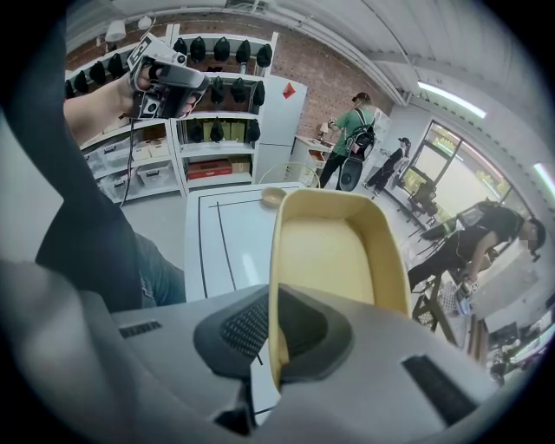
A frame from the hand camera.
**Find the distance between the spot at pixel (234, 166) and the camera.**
That's 71.0 inches.

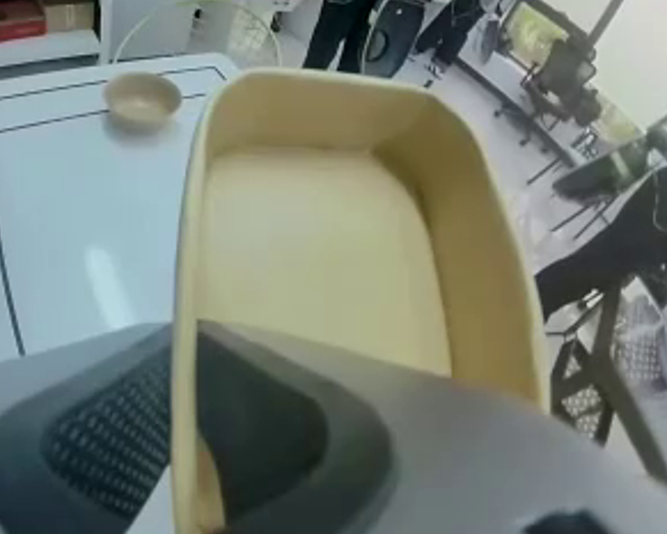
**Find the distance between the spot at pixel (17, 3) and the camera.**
That's 35.5 inches.

